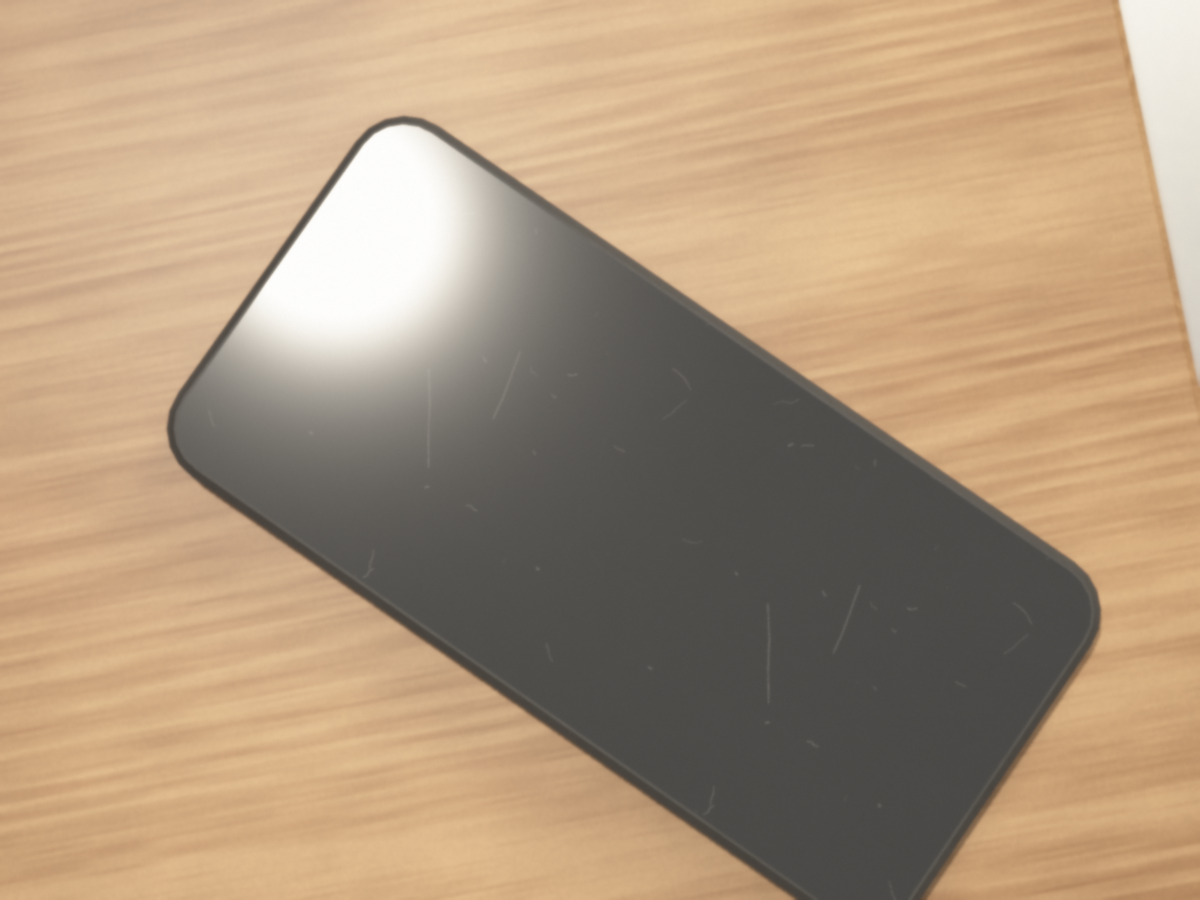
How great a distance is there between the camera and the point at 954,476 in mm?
379

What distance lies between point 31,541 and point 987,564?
0.162 metres

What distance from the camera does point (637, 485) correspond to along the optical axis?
37.0 centimetres

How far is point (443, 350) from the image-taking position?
1.220 ft

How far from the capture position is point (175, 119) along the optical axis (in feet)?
1.256

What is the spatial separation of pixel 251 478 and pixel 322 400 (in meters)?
0.018

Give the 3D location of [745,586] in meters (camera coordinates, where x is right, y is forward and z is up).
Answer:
(0.024, 0.369, -0.023)

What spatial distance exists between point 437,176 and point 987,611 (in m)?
0.118

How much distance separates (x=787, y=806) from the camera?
36.7 cm

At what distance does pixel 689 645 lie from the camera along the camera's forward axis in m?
0.369

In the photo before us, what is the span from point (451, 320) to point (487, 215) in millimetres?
19

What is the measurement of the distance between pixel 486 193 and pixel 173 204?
55mm

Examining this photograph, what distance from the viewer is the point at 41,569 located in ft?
1.239

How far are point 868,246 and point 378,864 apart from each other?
13.5 cm

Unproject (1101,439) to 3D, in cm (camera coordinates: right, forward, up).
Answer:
(8.6, 37.9, 0.2)

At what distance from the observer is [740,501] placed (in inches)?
14.57

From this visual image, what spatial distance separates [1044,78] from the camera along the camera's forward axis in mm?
383

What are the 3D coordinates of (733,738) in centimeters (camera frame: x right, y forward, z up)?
(2.2, 36.8, -4.8)
